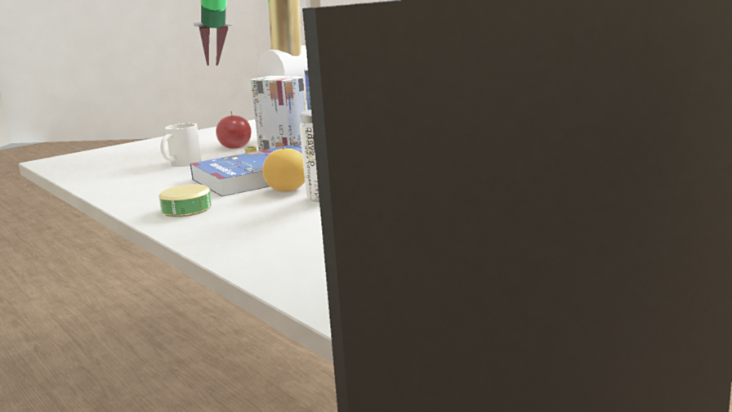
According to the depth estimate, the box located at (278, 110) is 5.2 feet from the camera.
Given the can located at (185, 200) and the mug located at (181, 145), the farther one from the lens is the mug.
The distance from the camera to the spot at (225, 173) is 4.4 feet.
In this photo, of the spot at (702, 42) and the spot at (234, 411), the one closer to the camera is the spot at (702, 42).
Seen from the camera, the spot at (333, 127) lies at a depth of 2.2 feet.
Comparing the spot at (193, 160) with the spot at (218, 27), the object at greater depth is the spot at (218, 27).
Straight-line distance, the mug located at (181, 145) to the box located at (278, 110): 0.7 feet.
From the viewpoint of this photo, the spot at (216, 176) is 4.3 feet away.
